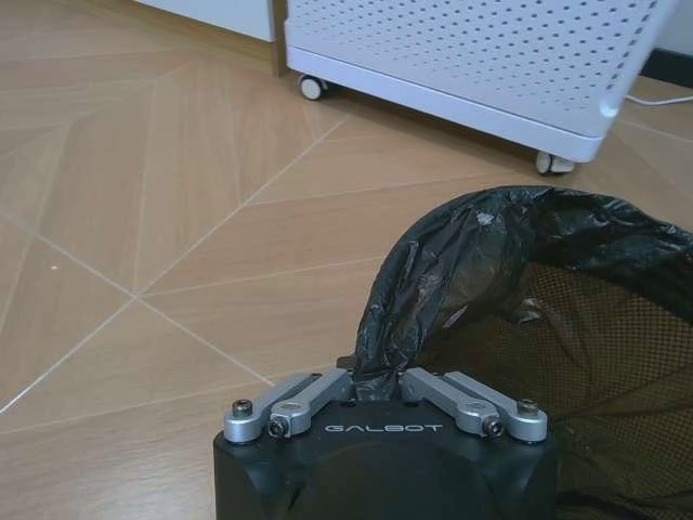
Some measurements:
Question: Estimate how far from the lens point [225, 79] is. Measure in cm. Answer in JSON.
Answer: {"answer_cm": 86.8}

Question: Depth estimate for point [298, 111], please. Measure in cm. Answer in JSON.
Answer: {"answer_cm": 80.2}

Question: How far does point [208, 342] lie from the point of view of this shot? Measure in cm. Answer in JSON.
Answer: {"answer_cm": 47.4}

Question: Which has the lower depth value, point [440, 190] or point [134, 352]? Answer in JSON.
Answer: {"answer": "point [134, 352]"}

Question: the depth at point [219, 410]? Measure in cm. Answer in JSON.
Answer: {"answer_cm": 42.3}

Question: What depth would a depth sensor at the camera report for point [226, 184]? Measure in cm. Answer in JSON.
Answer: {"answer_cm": 65.5}

